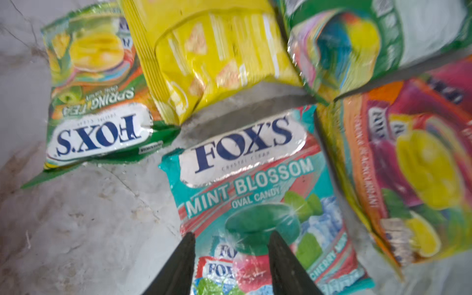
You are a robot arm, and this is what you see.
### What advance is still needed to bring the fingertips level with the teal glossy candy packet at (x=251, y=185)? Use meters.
0.036 m

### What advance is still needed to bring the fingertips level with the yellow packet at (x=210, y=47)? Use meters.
0.075 m

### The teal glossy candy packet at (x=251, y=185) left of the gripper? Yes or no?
no

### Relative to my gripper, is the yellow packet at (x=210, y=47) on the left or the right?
left

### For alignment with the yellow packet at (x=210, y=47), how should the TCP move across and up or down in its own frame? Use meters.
left 0.017 m and up 0.094 m

